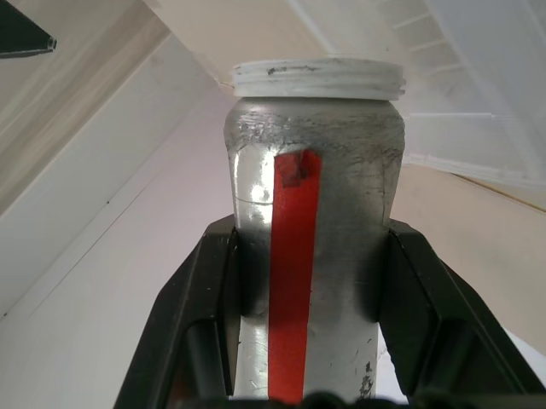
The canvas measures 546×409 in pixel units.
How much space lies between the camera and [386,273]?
81mm

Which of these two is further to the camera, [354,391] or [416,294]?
[354,391]

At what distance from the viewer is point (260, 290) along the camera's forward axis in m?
0.08

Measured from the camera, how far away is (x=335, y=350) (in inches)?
3.23

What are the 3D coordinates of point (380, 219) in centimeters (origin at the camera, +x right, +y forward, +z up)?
(2.4, 7.5, -0.3)

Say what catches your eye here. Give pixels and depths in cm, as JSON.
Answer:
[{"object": "jar", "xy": [311, 169], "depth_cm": 6.6}]

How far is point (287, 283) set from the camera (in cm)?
7.5

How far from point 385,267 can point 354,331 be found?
0.057 feet

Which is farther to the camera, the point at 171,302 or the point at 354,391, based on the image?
the point at 354,391

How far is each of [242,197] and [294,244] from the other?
1.6 centimetres

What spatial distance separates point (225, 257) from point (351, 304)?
0.104ft

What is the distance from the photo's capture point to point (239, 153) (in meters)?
0.07

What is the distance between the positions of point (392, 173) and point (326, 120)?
0.02m

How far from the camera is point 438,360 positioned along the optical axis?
64mm

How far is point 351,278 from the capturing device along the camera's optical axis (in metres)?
0.08

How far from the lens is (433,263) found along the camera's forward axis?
0.228 ft

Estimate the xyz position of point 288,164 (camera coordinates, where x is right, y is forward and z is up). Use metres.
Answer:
(0.003, 0.066, 0.008)
